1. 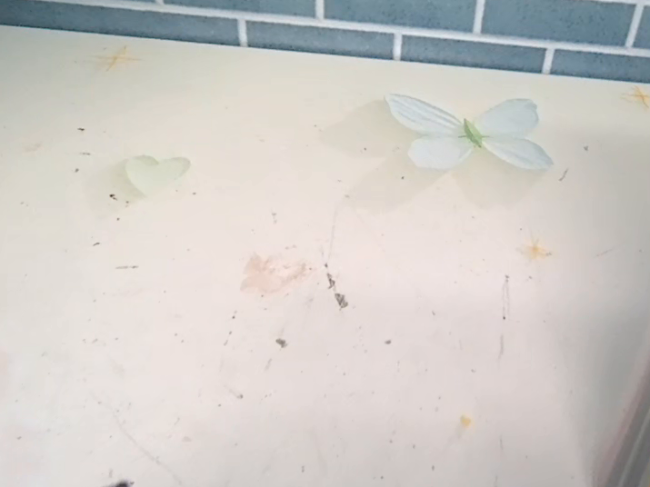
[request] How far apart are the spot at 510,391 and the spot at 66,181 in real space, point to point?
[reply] 9.8 inches
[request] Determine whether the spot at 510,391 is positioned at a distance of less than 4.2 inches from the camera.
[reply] no
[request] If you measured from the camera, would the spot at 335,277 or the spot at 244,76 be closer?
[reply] the spot at 335,277
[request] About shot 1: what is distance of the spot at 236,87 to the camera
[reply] 16.6 inches
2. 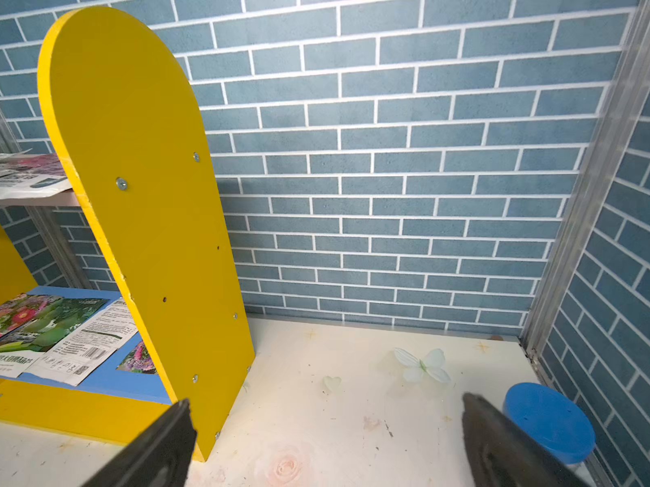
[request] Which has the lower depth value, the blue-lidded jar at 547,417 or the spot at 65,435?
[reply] the blue-lidded jar at 547,417
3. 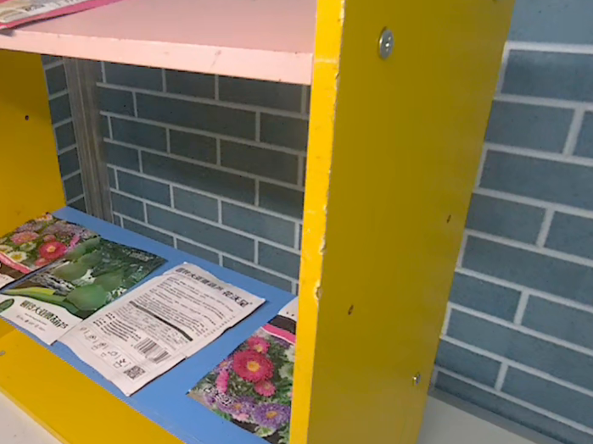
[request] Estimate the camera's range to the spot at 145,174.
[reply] 34.3 inches
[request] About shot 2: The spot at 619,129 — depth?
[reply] 16.2 inches
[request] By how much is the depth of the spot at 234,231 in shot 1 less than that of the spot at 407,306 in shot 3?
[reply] 4.1 inches
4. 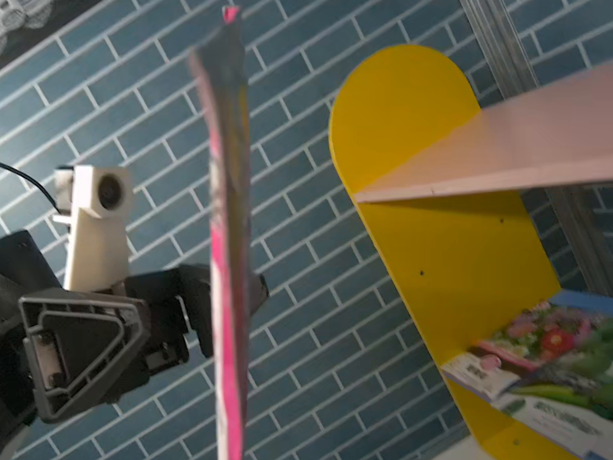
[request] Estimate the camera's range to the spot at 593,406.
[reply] 18.3 inches
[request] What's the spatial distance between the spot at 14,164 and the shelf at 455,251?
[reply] 25.2 inches
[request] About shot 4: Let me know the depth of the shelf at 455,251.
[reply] 24.9 inches
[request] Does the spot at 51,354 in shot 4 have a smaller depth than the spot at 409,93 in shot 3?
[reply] yes
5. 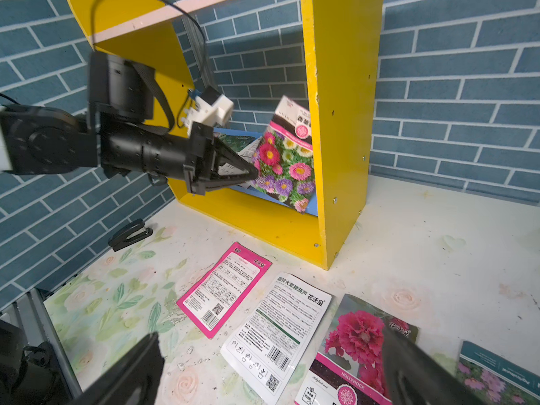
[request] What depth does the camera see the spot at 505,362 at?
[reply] 11.5 inches
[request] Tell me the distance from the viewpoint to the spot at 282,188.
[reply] 15.6 inches
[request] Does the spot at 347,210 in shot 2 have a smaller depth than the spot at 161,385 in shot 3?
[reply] no
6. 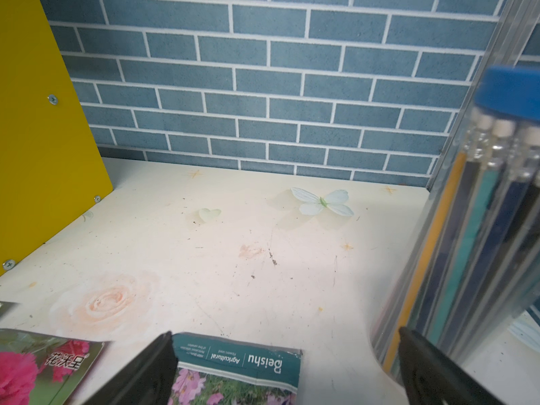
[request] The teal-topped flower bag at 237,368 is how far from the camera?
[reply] 7.2 inches
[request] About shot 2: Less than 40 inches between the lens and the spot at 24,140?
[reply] yes
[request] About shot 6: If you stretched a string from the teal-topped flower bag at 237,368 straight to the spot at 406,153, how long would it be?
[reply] 17.3 inches
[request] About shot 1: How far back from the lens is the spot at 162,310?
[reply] 11.2 inches
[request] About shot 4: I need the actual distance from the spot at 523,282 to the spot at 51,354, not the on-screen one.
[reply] 24.4 inches
